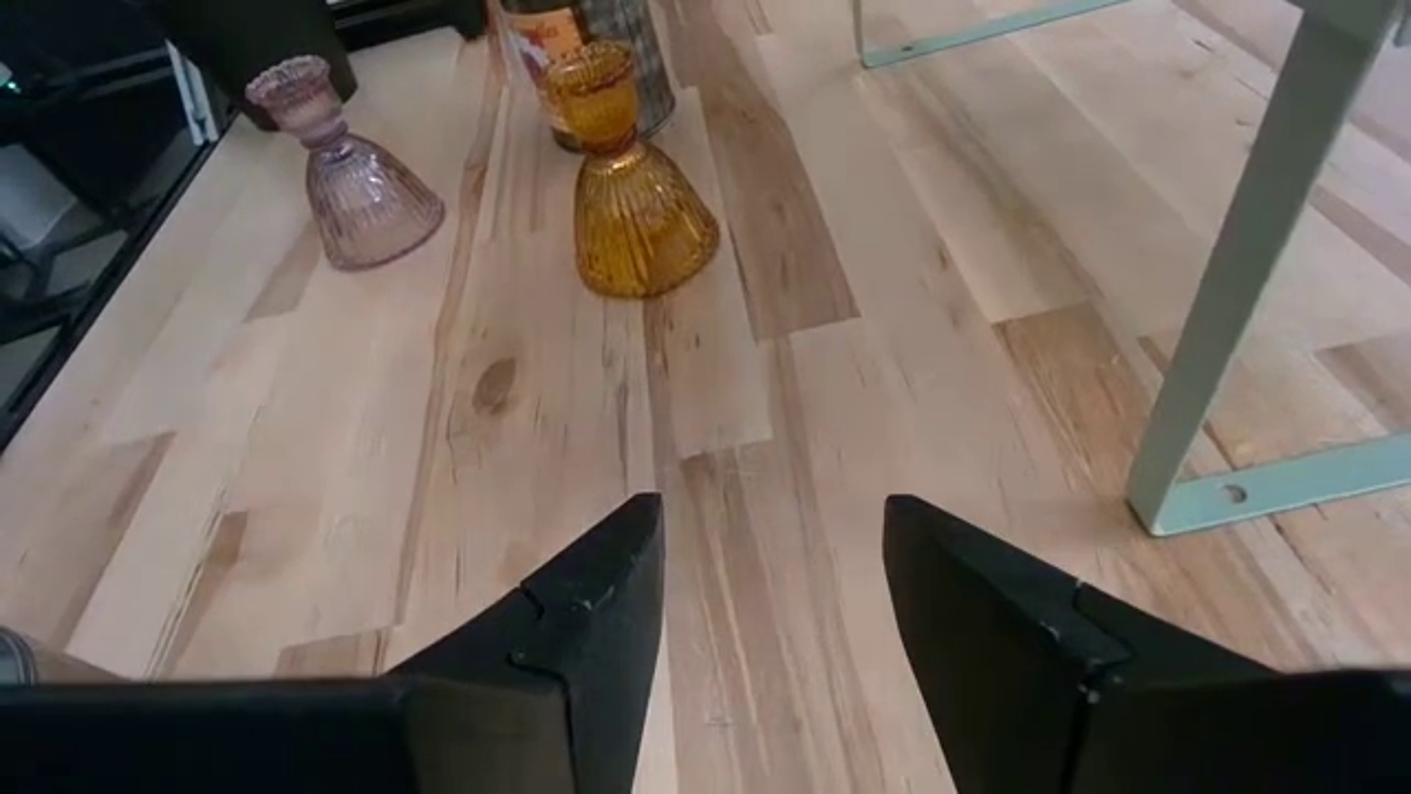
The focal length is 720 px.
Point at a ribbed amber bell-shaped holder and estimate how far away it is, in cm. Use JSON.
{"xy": [644, 223], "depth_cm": 30.9}
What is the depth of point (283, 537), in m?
0.271
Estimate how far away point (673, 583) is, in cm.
22.8
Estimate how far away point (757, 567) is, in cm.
22.6
